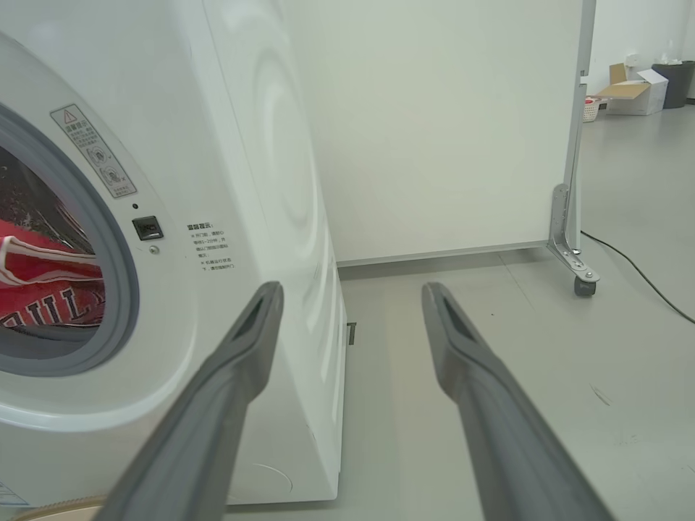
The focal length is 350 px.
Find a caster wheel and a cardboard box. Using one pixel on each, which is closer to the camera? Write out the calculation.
Caster wheel: pixel (585, 288), depth ~ 79.6 cm
Cardboard box: pixel (636, 96), depth ~ 240.8 cm
Comparison: 79.6 < 240.8
Closer: caster wheel
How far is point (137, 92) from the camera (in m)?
0.247
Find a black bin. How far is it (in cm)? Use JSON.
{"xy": [677, 73], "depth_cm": 239.4}
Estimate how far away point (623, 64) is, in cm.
255.1
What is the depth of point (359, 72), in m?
0.761
